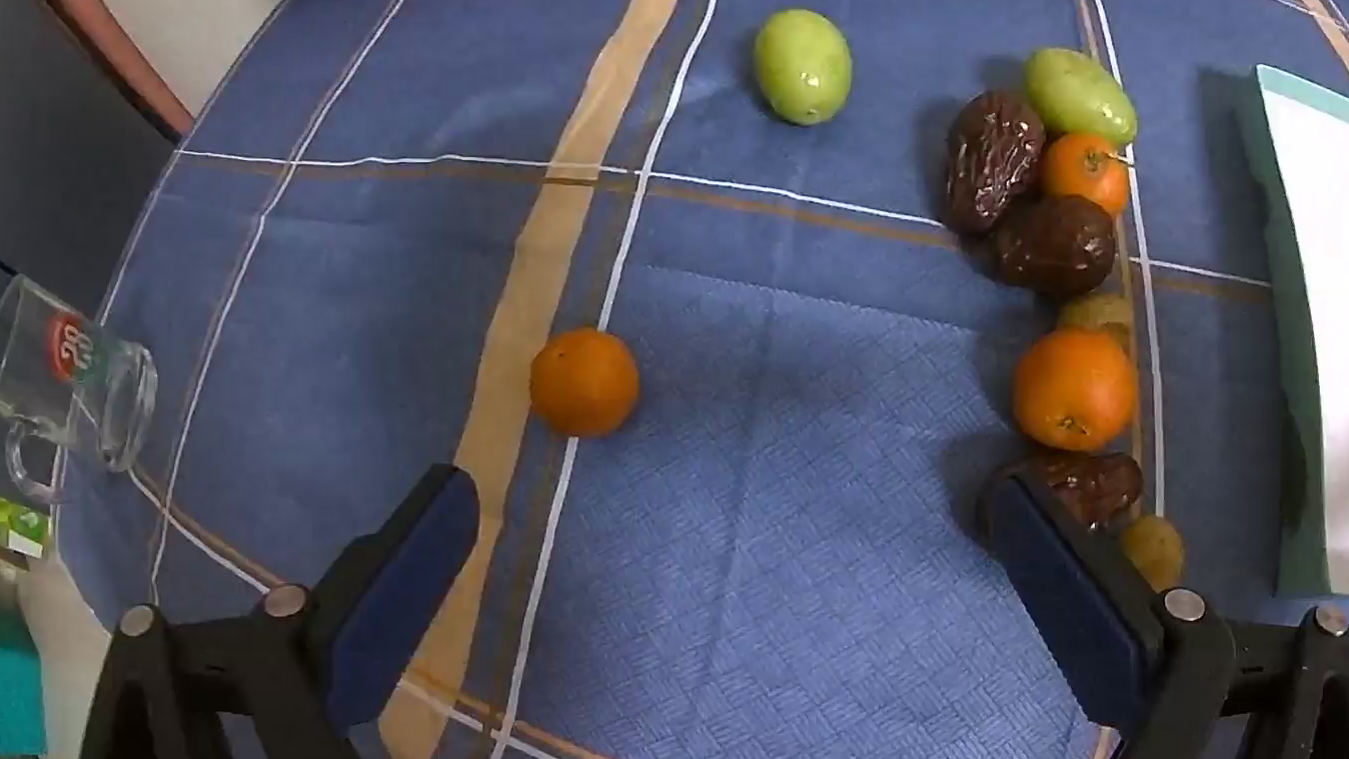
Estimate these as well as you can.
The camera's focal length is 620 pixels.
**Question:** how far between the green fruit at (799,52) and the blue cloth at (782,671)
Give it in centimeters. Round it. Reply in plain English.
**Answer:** Between the green fruit at (799,52) and the blue cloth at (782,671), the distance is 21 centimeters.

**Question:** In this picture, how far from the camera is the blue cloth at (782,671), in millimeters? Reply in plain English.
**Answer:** The estimated depth of the blue cloth at (782,671) from the camera is 157 millimeters.

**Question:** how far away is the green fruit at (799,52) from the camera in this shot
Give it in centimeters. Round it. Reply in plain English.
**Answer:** The estimated depth of the green fruit at (799,52) from the camera is 22 centimeters.

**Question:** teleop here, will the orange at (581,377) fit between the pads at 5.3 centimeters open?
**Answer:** yes

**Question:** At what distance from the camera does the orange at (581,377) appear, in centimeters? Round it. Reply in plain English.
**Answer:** Looking through the camera, the orange at (581,377) is about 18 centimeters away.

